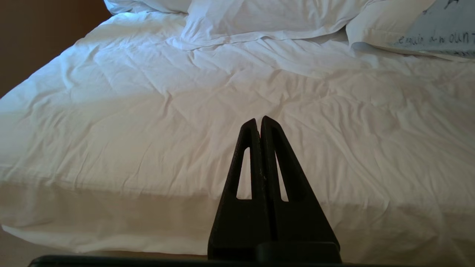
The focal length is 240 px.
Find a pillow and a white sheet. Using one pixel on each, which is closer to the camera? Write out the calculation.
Pillow: pixel (225, 21), depth ≈ 93.2 cm
White sheet: pixel (123, 119), depth ≈ 61.8 cm
Compare the depths: 61.8 < 93.2
Closer: white sheet
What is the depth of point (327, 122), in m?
0.60
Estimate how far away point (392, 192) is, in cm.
46.6
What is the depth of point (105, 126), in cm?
60.1
